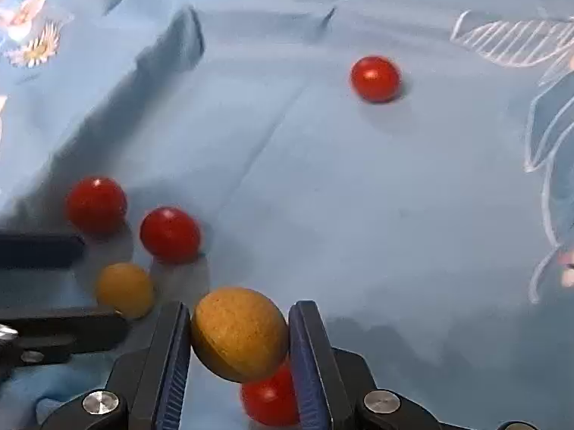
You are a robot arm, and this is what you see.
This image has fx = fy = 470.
Input: will need to grip the tomato seen at (167, 230), how wide is it
Use millimeters. Leave out the unit.
Output: 29
Input: closest to cam between the yellow fruit seen at (239, 332) and the tomato seen at (167, 230)?
Output: yellow fruit
Input: Checking: how far is the yellow fruit seen at (239, 332) from the tomato seen at (167, 230)? Use millimeters. Leave out the unit.
Output: 103
